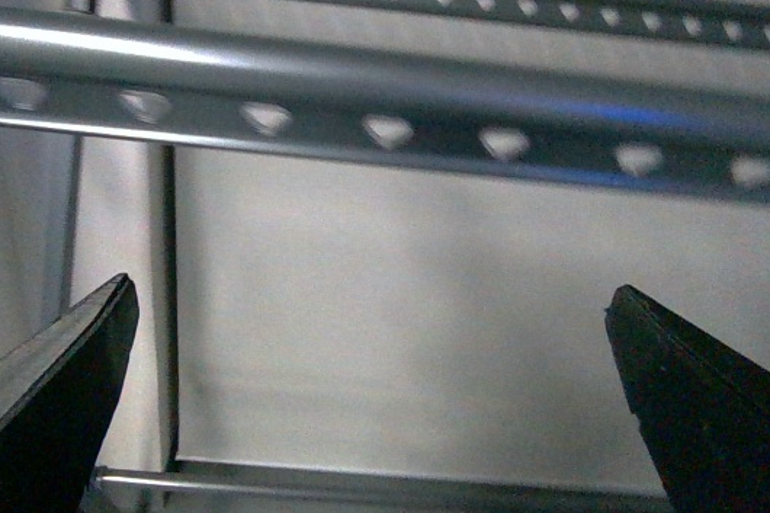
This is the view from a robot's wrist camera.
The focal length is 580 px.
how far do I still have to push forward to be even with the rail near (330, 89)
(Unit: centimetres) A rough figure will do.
16
